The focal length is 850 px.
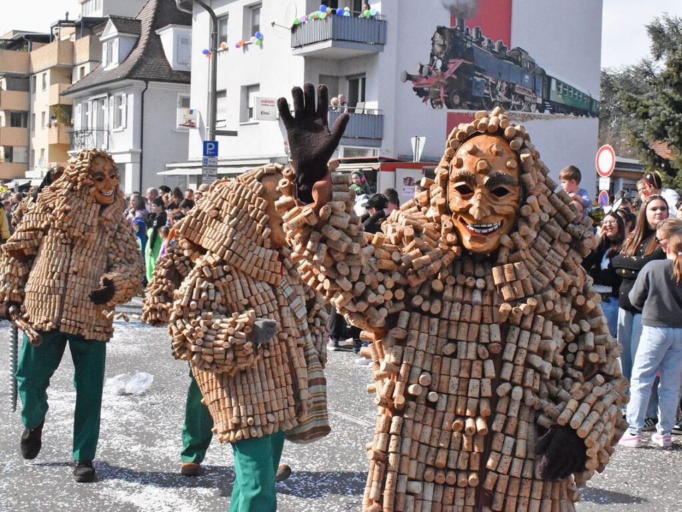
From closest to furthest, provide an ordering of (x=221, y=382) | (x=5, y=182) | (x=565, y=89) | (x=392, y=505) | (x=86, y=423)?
(x=392, y=505)
(x=221, y=382)
(x=86, y=423)
(x=565, y=89)
(x=5, y=182)

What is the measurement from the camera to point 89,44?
4347 cm

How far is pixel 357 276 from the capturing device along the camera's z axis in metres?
2.71

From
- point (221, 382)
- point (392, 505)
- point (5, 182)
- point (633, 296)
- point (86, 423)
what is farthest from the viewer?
point (5, 182)

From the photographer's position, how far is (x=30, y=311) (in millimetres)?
5777

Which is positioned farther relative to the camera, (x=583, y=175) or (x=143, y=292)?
(x=583, y=175)

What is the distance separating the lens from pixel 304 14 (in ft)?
82.3

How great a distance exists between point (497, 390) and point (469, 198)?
65 centimetres

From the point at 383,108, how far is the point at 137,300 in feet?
35.7

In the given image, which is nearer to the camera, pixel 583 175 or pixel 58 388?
pixel 58 388

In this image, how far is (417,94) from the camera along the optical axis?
24.9 m

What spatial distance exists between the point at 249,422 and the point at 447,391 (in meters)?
1.41

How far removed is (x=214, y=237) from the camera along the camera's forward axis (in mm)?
4289

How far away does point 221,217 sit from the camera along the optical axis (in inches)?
171

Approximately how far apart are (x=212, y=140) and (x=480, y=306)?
1487cm

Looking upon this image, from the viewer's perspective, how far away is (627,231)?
8328 millimetres

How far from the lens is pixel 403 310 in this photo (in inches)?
114

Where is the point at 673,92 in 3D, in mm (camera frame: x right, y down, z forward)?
(8798, -4329, 22422)

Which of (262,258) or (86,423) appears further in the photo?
(86,423)

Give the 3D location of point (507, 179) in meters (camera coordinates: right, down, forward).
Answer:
(0.56, -0.26, 2.87)

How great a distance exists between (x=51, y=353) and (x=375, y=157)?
13.7 meters

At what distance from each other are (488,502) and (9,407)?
588 cm

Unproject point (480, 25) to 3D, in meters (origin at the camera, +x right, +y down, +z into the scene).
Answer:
(4.37, -7.21, 26.52)
